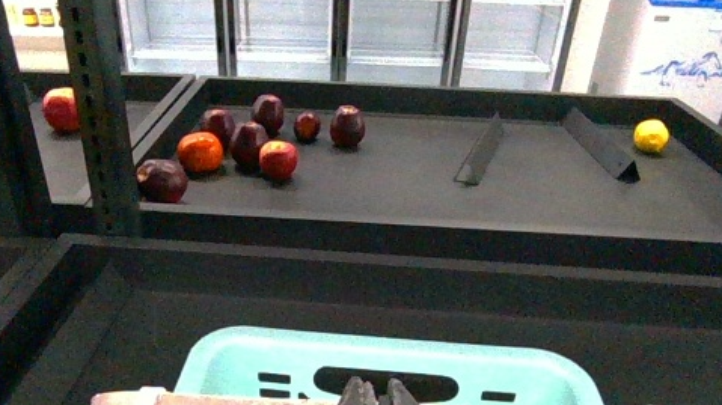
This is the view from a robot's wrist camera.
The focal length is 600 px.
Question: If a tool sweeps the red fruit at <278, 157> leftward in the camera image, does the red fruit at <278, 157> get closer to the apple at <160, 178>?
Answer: yes

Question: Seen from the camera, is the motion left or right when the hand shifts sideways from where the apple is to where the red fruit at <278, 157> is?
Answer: right

